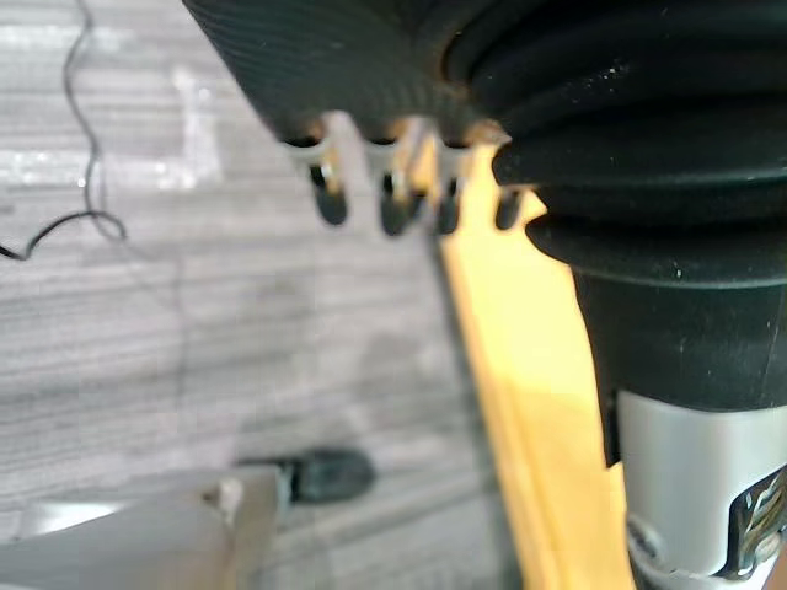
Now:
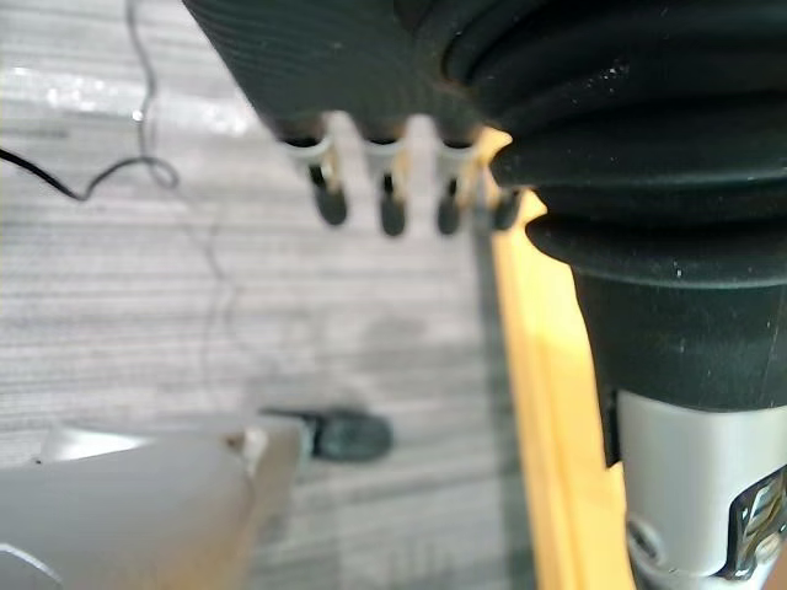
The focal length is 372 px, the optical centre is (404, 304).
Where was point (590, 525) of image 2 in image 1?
[565, 533]
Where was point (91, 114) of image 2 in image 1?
[35, 187]
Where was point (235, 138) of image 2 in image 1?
[184, 192]
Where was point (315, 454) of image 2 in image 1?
[294, 499]
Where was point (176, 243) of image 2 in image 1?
[134, 304]
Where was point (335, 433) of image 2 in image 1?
[313, 475]
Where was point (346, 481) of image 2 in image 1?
[331, 522]
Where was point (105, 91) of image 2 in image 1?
[47, 162]
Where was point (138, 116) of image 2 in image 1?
[82, 182]
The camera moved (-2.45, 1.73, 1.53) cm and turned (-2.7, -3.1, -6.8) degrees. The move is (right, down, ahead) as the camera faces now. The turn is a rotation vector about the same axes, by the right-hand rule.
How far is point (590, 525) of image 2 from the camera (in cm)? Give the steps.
In image 1: (565, 533)
Lens distortion: small
Corrected for the turn = (565, 533) rotated by (2.7, 3.1, 6.8) degrees = (557, 533)
Disparity in x = 557 - 590 = -33 px
Pixels from centre = 557 - 404 = 153 px
Depth = (focal length * move right - pixels from centre * move ahead) / disparity = (372 * (-2.45) - 153 * 1.53) / (-33) = (-911.4 - 234.09) / (-33) = -1145.49 / (-33) = 34.7 cm
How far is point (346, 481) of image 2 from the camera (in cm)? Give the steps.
In image 1: (331, 522)
Lens distortion: small
Corrected for the turn = (331, 522) rotated by (2.7, 3.1, 6.8) degrees = (330, 488)
Disparity in x = 330 - 346 = -16 px
Pixels from centre = 330 - 404 = -74 px
Depth = (focal length * move right - pixels from centre * move ahead) / disparity = (372 * (-2.45) - (-74) * 1.53) / (-16) = (-911.4 - (-113.22)) / (-16) = -798.18 / (-16) = 49.9 cm
